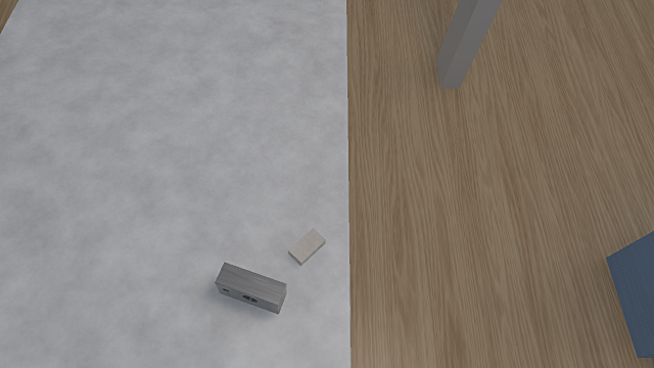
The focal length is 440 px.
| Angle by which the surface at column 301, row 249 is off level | 0 degrees |
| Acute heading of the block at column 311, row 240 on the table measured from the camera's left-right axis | 46 degrees |
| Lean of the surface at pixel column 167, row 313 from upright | 90 degrees |
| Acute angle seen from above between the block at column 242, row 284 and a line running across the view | 18 degrees |
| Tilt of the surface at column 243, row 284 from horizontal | 0 degrees |
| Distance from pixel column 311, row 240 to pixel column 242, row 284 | 16 cm |
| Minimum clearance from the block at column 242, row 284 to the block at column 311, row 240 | 6 cm |
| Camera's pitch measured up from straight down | 30 degrees |
